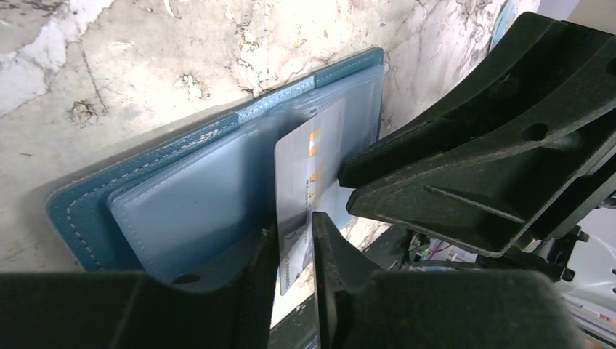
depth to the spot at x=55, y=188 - 7.7 cm
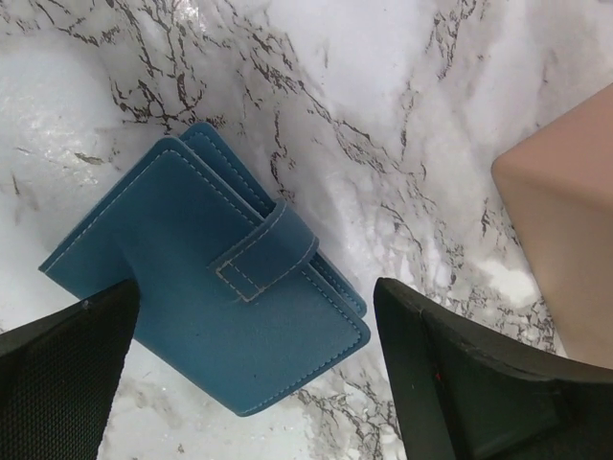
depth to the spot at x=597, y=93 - 17.3 cm
